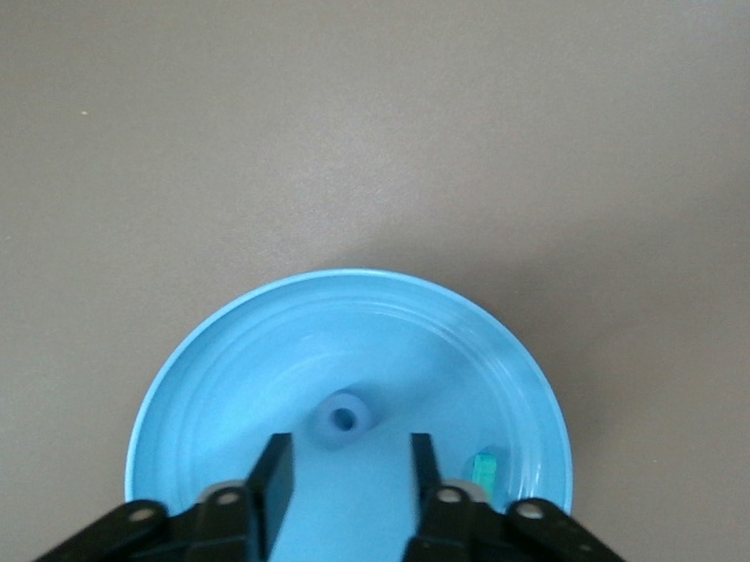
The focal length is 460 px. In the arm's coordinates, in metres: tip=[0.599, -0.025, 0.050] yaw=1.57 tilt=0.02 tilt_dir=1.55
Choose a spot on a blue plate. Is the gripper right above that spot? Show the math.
Blue plate: pixel (349, 360)
Going straight down, the gripper lands at: (355, 406)
Offset right in the picture ≈ -0.002 m
Offset up in the picture ≈ 0.023 m
Picture right, in the arm's axes = (cos(yaw), sin(yaw)) = (cos(1.57), sin(1.57)) = (0.001, 1.000)
Picture up, in the arm's axes = (-sin(yaw), cos(yaw)) = (-1.000, 0.001)
Move = offset right * picture right + offset up * picture up = -0.002 * (0.001, 1.000) + 0.023 * (-1.000, 0.001) = (-0.023, -0.002) m
Target = tip + move = (0.599, -0.025) + (-0.023, -0.002) = (0.576, -0.027) m
Distance to move = sqrt((-0.023)^2 + (-0.002)^2) = 0.023 m
Lined up (within 0.02 m)? 0.023 >= 0.02, so no
